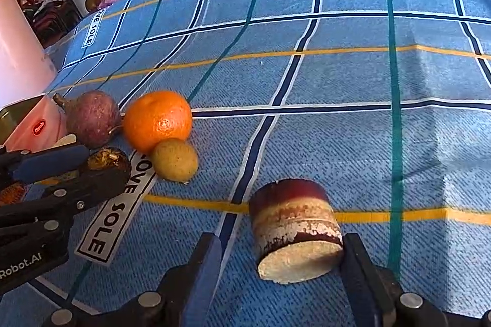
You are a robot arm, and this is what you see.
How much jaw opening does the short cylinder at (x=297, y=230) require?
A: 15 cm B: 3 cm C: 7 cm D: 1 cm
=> B
